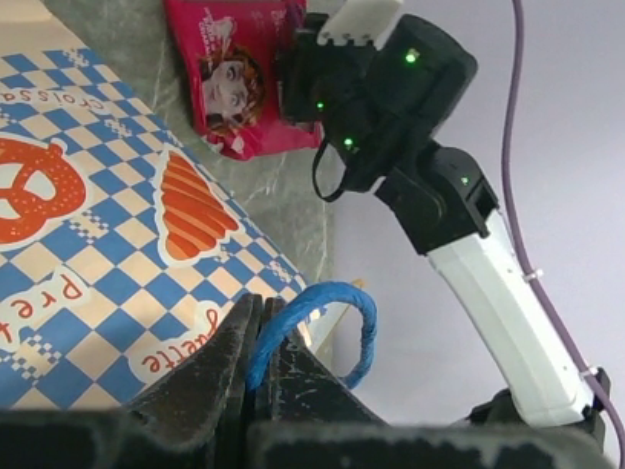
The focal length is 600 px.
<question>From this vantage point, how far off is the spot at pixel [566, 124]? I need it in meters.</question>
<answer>0.818 m</answer>
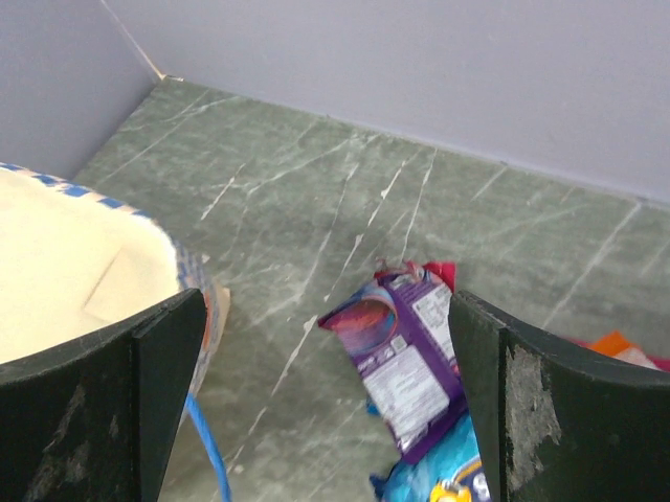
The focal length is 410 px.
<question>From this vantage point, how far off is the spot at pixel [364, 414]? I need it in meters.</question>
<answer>0.415 m</answer>
